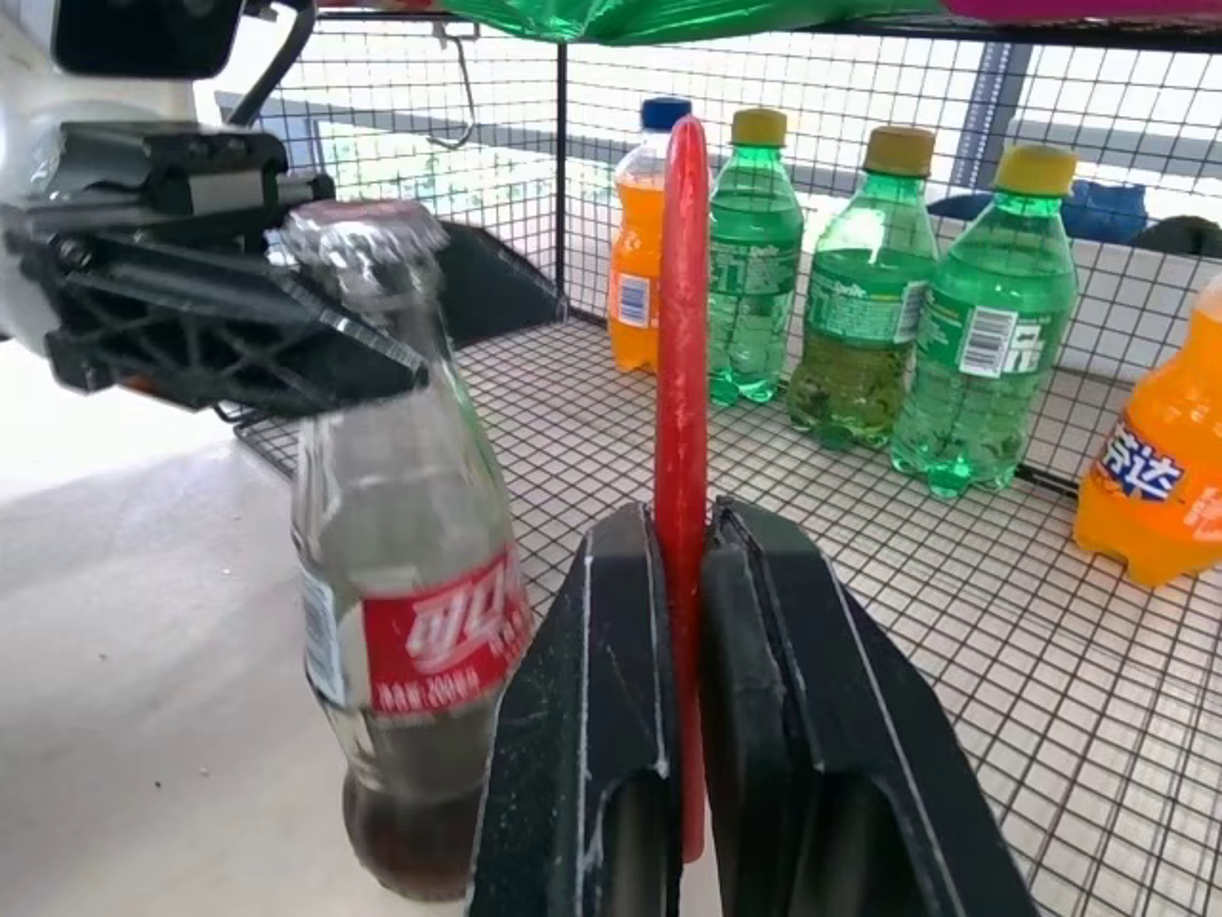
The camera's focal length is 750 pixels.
[request] If someone subtracted the length of the bottle at (1003, 295) from the length of the cap at (1033, 170) and got a positive number, did they make an error?
[reply] yes
[request] Would the centre of the photo get closer to the bottle at (1003, 295) if the bottle at (1003, 295) were nudged slightly leftward?
[reply] yes
[request] If a lid made to fit the bottle at (1003, 295) were put over the cap at (1033, 170), would it be too small?
[reply] no
